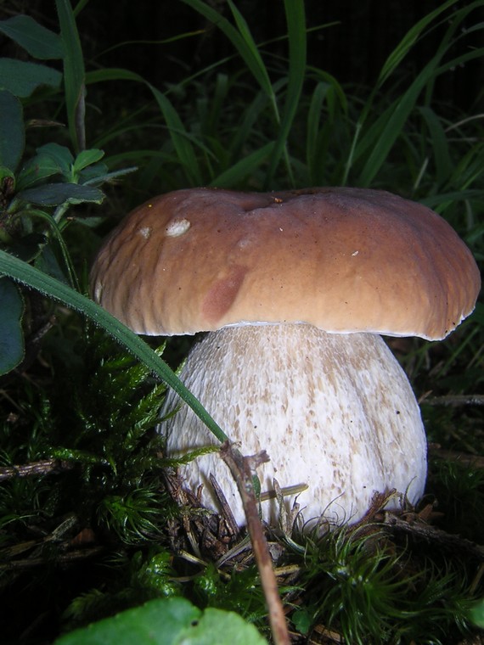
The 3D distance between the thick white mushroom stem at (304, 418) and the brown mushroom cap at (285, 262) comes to 5.7 cm.
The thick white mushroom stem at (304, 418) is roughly 8.7 cm across.
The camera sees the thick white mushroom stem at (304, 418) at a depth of 26.7 cm.
